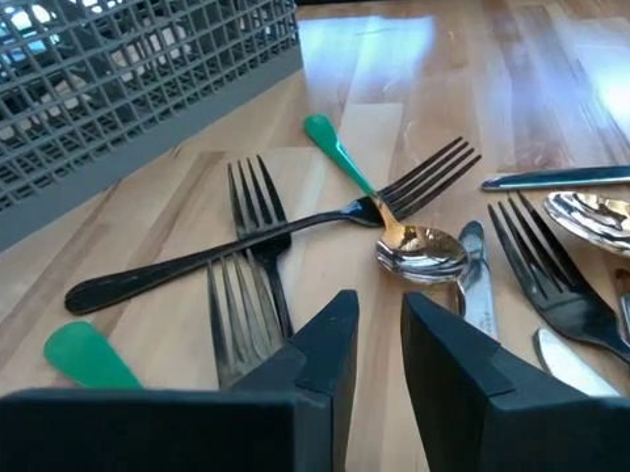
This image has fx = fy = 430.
Relative to the camera, the gold spoon @ (423, 249) sits at a depth of 18.3 centimetres.
Out of pixel (160, 114) and the dark fork @ (269, 239), the one further from the camera is pixel (160, 114).
The vector from the dark fork @ (269, 239) to the gold spoon @ (423, 249) has a length of 7.8 centimetres.
As the crow flies, pixel (448, 269) to pixel (326, 232) is 6.9 centimetres.
Pixel (236, 102) lies at roughly 32.9 centimetres from the camera.
By my estimate, pixel (326, 232) is 21.7 centimetres from the camera.
